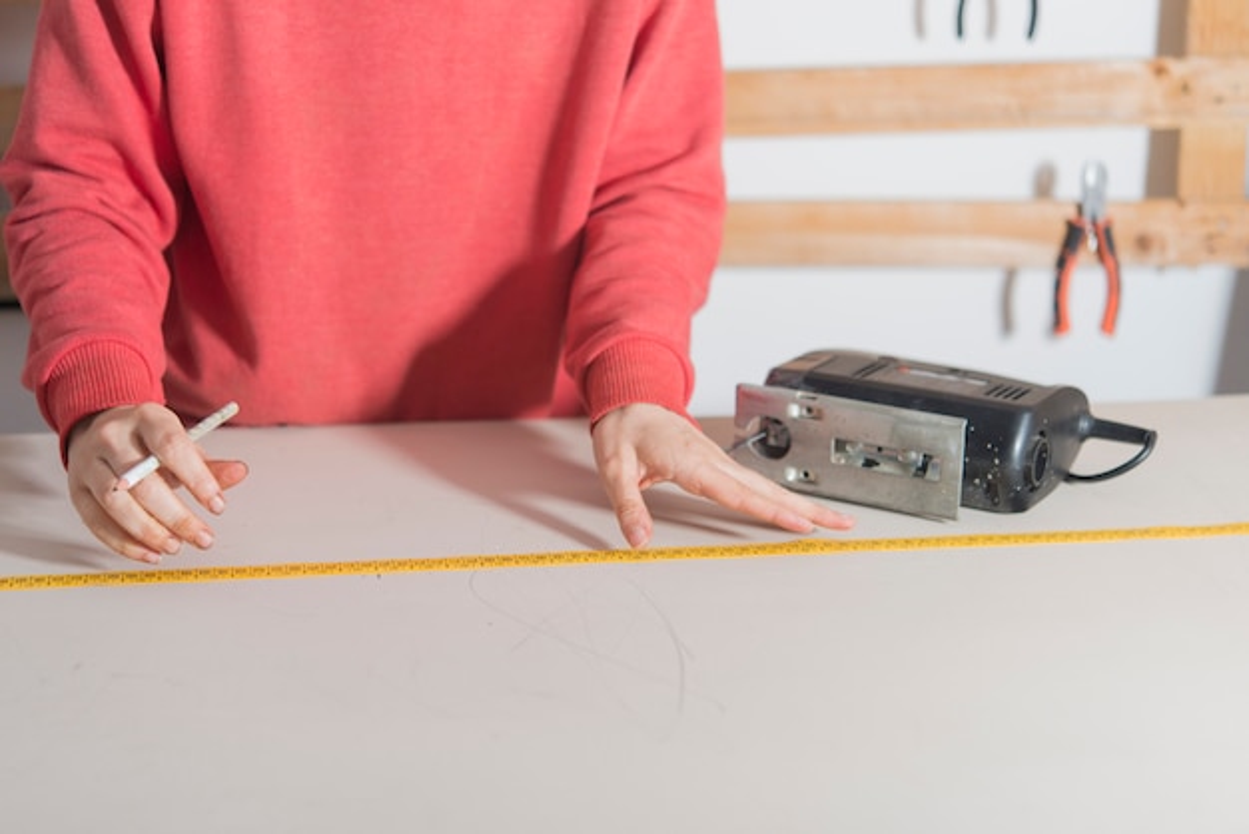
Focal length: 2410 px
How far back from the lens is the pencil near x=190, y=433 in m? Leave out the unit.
1.50

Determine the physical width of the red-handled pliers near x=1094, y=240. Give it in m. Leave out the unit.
0.05

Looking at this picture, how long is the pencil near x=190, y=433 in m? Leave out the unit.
0.09

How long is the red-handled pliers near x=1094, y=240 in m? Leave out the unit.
0.16

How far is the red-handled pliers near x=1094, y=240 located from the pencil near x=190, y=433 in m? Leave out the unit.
1.05

